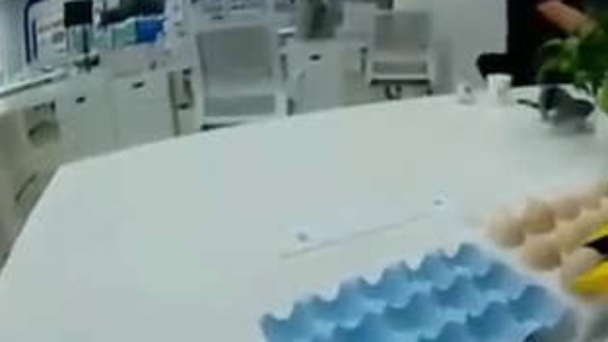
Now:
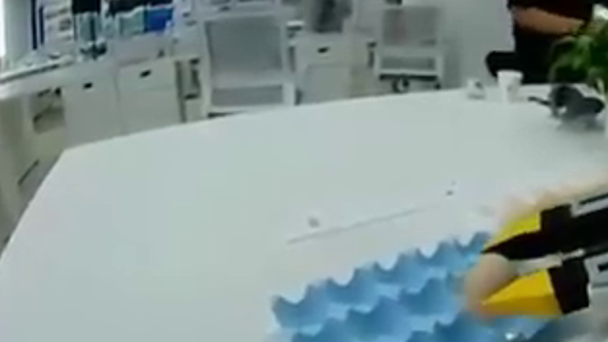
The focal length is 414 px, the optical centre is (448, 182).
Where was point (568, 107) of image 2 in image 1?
[557, 110]
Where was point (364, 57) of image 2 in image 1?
[356, 63]
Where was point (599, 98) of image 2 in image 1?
[588, 99]
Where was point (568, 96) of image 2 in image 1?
[557, 98]
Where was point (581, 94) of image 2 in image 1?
[570, 95]
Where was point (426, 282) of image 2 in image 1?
[411, 296]
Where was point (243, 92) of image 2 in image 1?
[236, 102]
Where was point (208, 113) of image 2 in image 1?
[202, 125]
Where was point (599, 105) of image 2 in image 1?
[588, 107]
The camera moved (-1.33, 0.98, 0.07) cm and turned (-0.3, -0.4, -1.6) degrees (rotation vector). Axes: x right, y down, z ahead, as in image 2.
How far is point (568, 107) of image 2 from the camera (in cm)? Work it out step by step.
In image 1: (557, 110)
Lens distortion: small
Corrected for the turn = (557, 110) rotated by (0.3, 0.4, 1.6) degrees = (562, 111)
Disparity in x = 562 − 568 = -6 px, too small to triangulate
Estimated depth ≈ 100.5 cm
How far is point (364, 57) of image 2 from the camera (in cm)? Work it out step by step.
In image 1: (356, 63)
Lens distortion: small
Corrected for the turn = (356, 63) rotated by (0.3, 0.4, 1.6) degrees = (362, 58)
Disparity in x = 362 − 364 = -2 px, too small to triangulate
Estimated depth ≈ 275.3 cm
